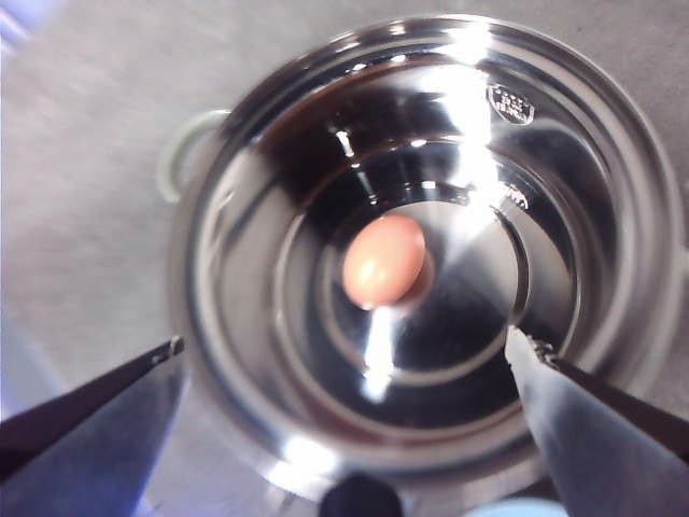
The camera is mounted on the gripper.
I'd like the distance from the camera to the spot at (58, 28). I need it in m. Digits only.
0.593
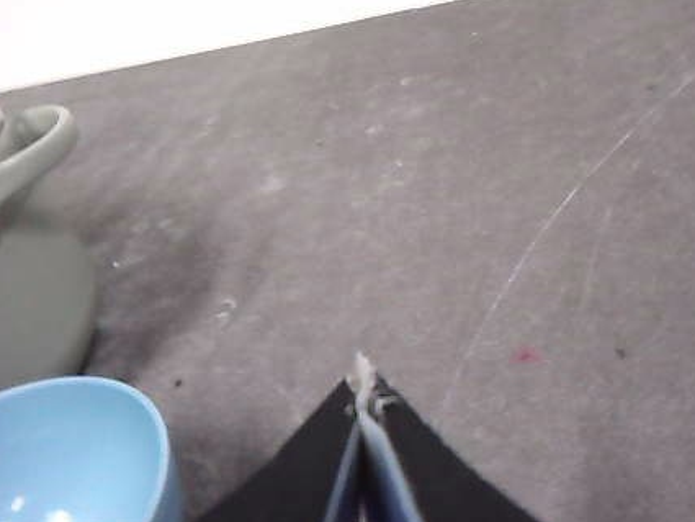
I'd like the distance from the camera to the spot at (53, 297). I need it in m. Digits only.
0.325
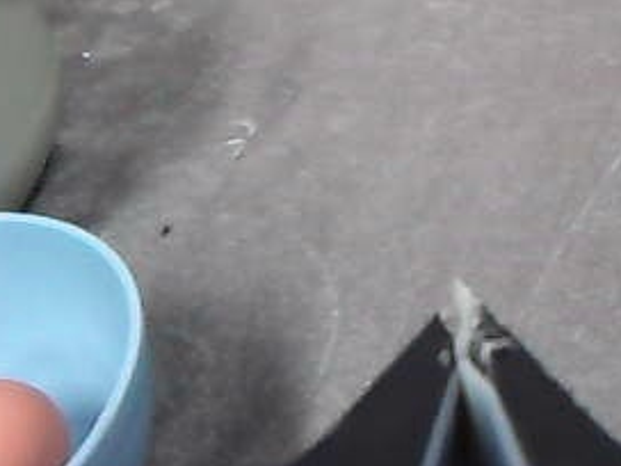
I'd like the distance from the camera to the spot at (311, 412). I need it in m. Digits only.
0.284
